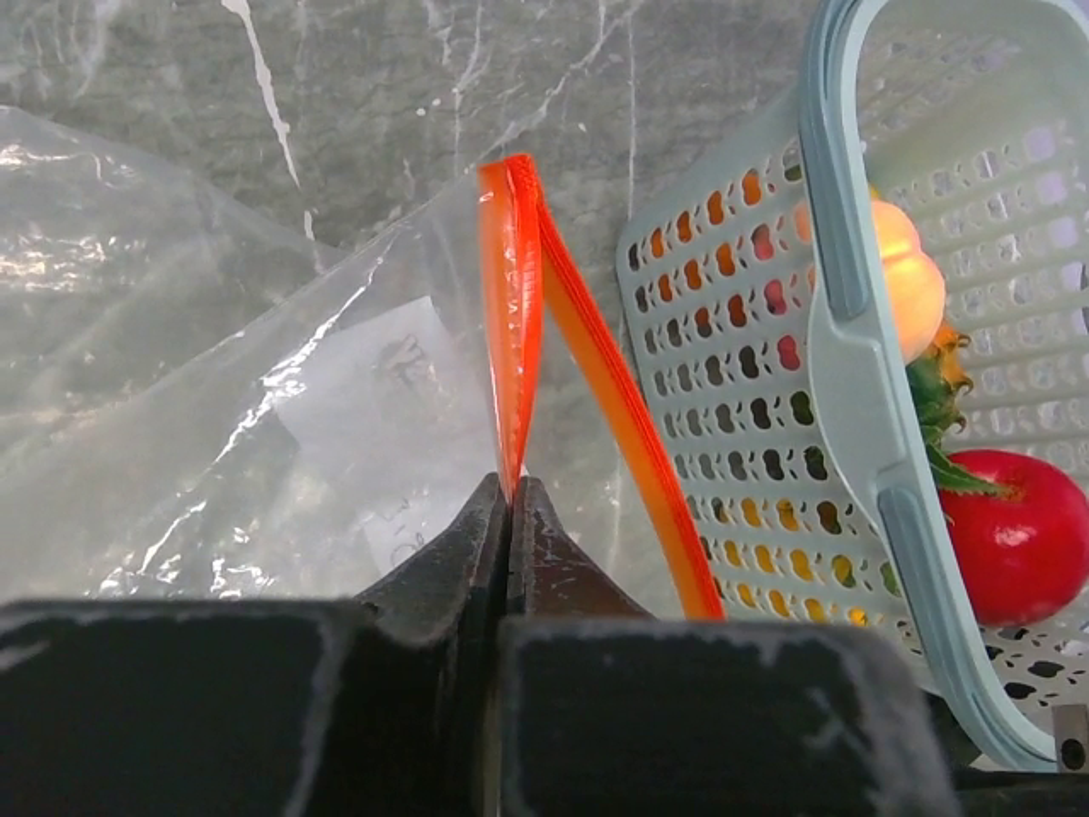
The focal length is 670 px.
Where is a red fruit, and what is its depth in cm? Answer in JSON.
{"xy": [1023, 540], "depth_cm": 28.1}
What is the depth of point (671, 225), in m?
0.31
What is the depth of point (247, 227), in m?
0.29
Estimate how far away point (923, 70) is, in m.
0.30
